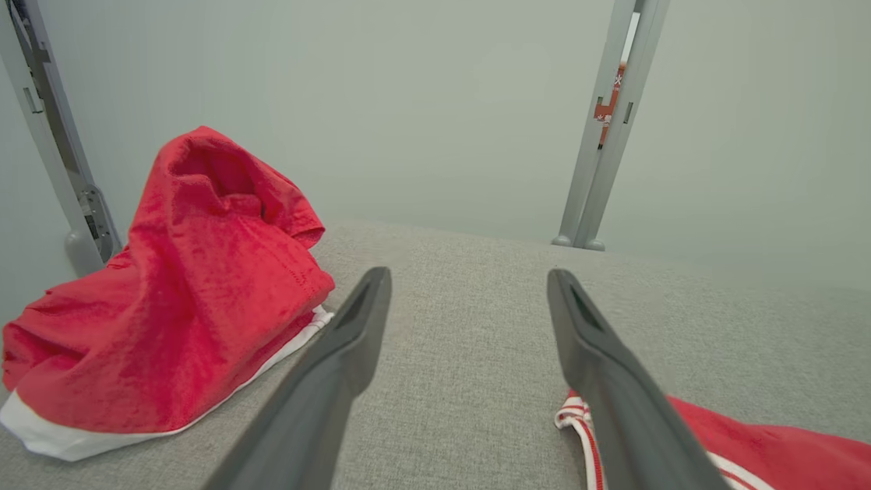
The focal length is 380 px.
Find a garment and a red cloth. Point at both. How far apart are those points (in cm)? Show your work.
Garment: pixel (802, 474), depth ≈ 19.0 cm
Red cloth: pixel (140, 341), depth ≈ 18.8 cm
Difference across the image ≈ 35.0 cm
Depth difference = 19.0 - 18.8 = 0.2 cm
Total distance = sqrt(difference across the image^2 + depth difference^2) = sqrt(35.0^2 + 0.2^2) = 35.0 cm
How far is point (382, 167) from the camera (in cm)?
71.7
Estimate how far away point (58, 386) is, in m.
0.166
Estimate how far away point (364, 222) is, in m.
0.449
